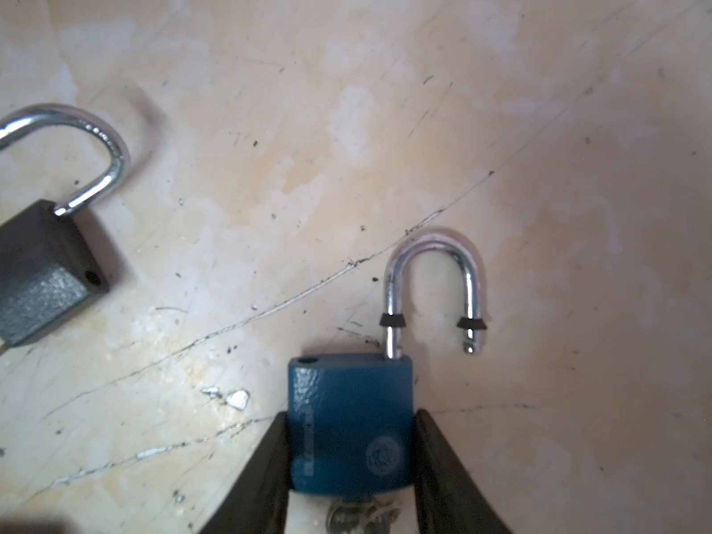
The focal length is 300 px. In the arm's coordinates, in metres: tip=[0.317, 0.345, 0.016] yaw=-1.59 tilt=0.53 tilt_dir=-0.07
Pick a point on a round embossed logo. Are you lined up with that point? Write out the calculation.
Round embossed logo: pixel (382, 458)
Spot straight below the gripper: (344, 431)
Gap right in the image ≈ 0.011 m
Gap up in the image ≈ -0.002 m
Image right, in the arm's axes = (cos(yaw), sin(yaw)) = (cos(-1.59), sin(-1.59)) = (-0.019, -1.000)
Image up, in the arm's axes = (-sin(yaw), cos(yaw)) = (1.000, -0.019)
Move = gap right × image right + gap up × image up = 0.011 × (-0.019, -1.000) + (-0.002) × (1.000, -0.019) = (-0.002, -0.011) m
Goal = tip + move = (0.317, 0.345) + (-0.002, -0.011) = (0.315, 0.334) m
Length of the move = √((-0.002)² + (-0.011)²) = 0.011 m
Lined up (within 0.02 m)? 0.011 < 0.02, so yes
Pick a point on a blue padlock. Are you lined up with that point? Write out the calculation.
Blue padlock: pixel (350, 393)
Spot straight below the gripper: (344, 431)
Gap right in the image ≈ 0.002 m
Gap up in the image ≈ 0.014 m
Image right, in the arm's axes = (cos(yaw), sin(yaw)) = (cos(-1.59), sin(-1.59)) = (-0.019, -1.000)
Image up, in the arm's axes = (-sin(yaw), cos(yaw)) = (1.000, -0.019)
Move = gap right × image right + gap up × image up = 0.002 × (-0.019, -1.000) + 0.014 × (1.000, -0.019) = (0.014, -0.002) m
Goal = tip + move = (0.317, 0.345) + (0.014, -0.002) = (0.331, 0.343) m
Length of the move = √(0.014² + (-0.002)²) = 0.014 m
Lined up (within 0.02 m)? 0.014 < 0.02, so yes
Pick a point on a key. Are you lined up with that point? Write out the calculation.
Key: pixel (354, 513)
Spot straight below the gripper: (344, 431)
Gap right in the image ≈ 0.003 m
Gap up in the image ≈ -0.024 m
Image right, in the arm's axes = (cos(yaw), sin(yaw)) = (cos(-1.59), sin(-1.59)) = (-0.019, -1.000)
Image up, in the arm's axes = (-sin(yaw), cos(yaw)) = (1.000, -0.019)
Move = gap right × image right + gap up × image up = 0.003 × (-0.019, -1.000) + (-0.024) × (1.000, -0.019) = (-0.024, -0.003) m
Goal = tip + move = (0.317, 0.345) + (-0.024, -0.003) = (0.293, 0.342) m
Length of the move = √((-0.024)² + (-0.003)²) = 0.024 m
Lined up (within 0.02 m)? 0.024 ≥ 0.02, so no
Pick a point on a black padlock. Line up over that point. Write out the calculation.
Black padlock: pixel (31, 272)
Spot straight below the gripper: (344, 431)
Gap right in the image ≈ -0.090 m
Gap up in the image ≈ 0.047 m
Image right, in the arm's axes = (cos(yaw), sin(yaw)) = (cos(-1.59), sin(-1.59)) = (-0.019, -1.000)
Image up, in the arm's axes = (-sin(yaw), cos(yaw)) = (1.000, -0.019)
Move = gap right × image right + gap up × image up = -0.090 × (-0.019, -1.000) + 0.047 × (1.000, -0.019) = (0.049, 0.089) m
Goal = tip + move = (0.317, 0.345) + (0.049, 0.089) = (0.366, 0.434) m
Length of the move = √(0.049² + 0.089²) = 0.102 m
Lined up to begin with (within 0.02 m)? 0.102 ≥ 0.02, so no
